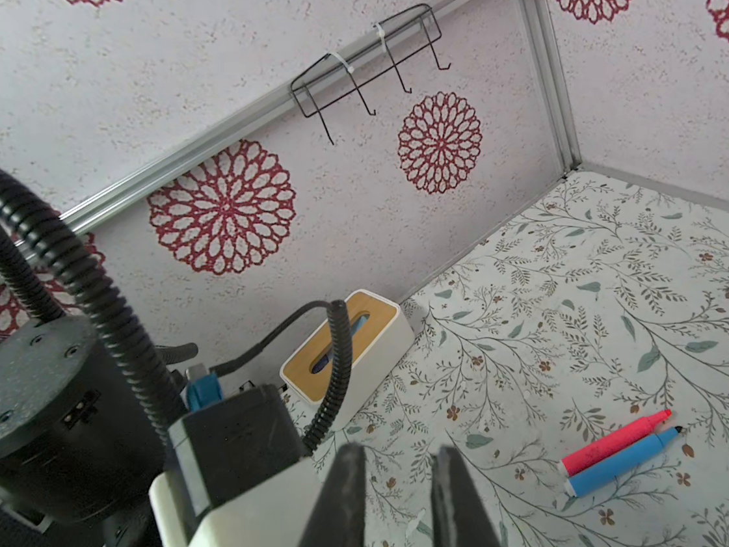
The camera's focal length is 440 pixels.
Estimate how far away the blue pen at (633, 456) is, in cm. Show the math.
Physical size ≈ 12.1 cm
Edges: (568, 492), (681, 431)
Apparent size = √((681 − 568)² + (492 − 431)²) = 128 px
Distance = focal length × physical size ÷ apparent size = 440 × 12.1 ÷ 128 = 41.6 cm
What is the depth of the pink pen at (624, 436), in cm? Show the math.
Physical size ≈ 12.2 cm
Edges: (561, 470), (672, 412)
Apparent size = √((672 − 561)² + (470 − 412)²) = 125 px
Distance = focal length × physical size ÷ apparent size = 440 × 12.2 ÷ 125 = 42.9 cm
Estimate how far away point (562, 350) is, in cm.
54.5
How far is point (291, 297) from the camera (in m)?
0.75
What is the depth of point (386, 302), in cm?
66.9
